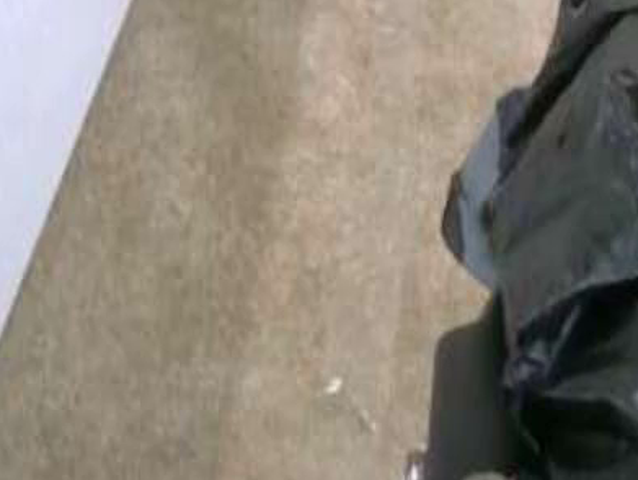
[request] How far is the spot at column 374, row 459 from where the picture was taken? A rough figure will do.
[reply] About 0.51 metres from the camera.
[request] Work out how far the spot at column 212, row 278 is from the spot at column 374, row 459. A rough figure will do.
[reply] My estimate is 0.15 metres.
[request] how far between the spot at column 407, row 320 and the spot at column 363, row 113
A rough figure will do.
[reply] Close to 0.17 metres.
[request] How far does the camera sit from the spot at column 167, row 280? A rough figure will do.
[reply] Its depth is about 0.56 metres.
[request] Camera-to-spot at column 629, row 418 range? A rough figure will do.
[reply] 0.09 metres from the camera.
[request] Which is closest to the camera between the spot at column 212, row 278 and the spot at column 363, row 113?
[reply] The spot at column 212, row 278 is in front.
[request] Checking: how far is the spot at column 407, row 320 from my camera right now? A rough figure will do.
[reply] It's 0.57 metres away.
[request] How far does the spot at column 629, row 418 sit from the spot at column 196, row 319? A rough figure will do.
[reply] Around 0.48 metres, point to point.
